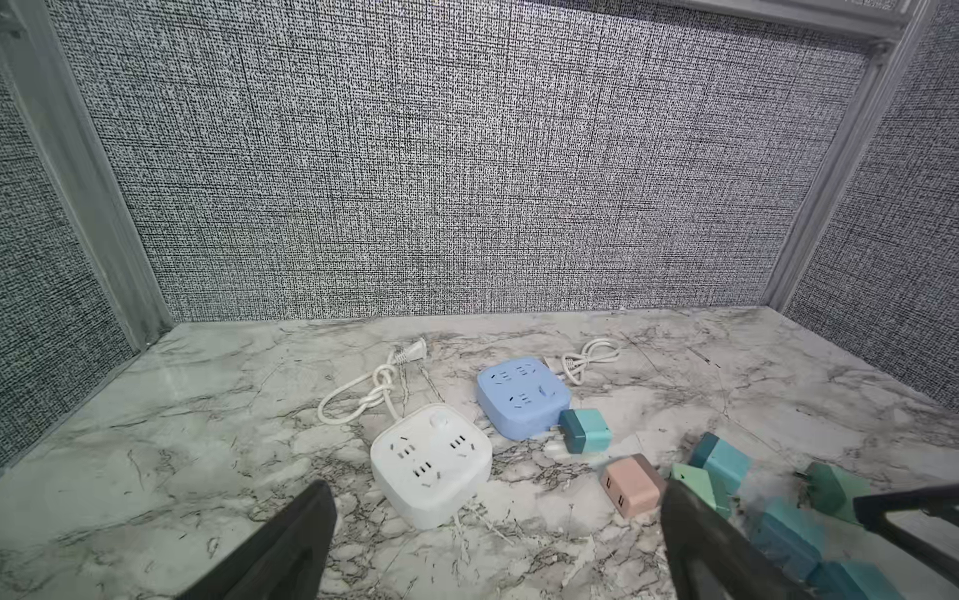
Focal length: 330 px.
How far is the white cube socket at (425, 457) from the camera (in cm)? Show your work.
Actual span ≈ 10.1 cm
Opposite edges: (392, 425), (467, 499)
Apparent span = √((467 - 392)² + (499 - 425)²) = 105 px
Distance = focal length · actual span / apparent span = 330 · 10.1 / 105 = 31.7 cm
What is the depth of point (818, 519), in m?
0.322
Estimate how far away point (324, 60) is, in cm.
44.9
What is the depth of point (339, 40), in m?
0.443
